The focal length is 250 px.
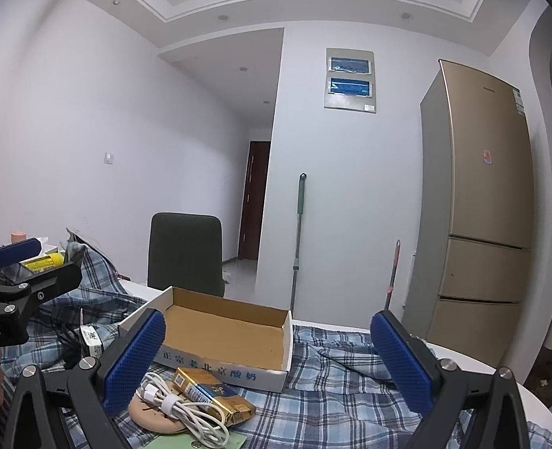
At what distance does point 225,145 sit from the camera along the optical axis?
3493 millimetres

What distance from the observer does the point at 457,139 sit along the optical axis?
76.7 cm

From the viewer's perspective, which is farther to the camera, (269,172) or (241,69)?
(241,69)

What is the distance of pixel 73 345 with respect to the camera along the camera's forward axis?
8.41 inches

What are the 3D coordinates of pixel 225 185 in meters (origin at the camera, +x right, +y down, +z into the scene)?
(-0.776, -0.614, 3.701)

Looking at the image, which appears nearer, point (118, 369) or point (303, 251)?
point (118, 369)

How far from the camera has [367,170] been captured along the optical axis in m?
1.35

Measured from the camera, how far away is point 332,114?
139.4cm

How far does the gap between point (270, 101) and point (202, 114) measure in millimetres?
977

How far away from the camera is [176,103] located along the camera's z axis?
7.385 feet

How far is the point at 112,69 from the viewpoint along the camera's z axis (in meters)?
1.34

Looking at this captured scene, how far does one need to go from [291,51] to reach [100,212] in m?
1.90

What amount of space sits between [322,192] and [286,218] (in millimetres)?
266

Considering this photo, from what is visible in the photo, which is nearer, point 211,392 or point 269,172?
point 211,392

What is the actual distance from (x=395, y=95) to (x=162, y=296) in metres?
1.63

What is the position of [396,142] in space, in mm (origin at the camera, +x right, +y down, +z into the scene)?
(728, -500, 1294)

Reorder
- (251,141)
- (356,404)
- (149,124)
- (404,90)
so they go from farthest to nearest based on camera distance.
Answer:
(251,141) > (149,124) > (404,90) > (356,404)

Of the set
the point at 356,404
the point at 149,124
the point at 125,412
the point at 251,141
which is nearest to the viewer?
the point at 125,412

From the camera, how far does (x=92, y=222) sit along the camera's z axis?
150.1 cm

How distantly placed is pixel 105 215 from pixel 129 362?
204.6cm

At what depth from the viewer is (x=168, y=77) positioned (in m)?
2.02

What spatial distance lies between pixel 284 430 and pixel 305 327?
27.8 centimetres

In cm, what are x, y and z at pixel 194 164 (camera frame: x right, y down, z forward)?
(-98.4, -74.2, 280.6)
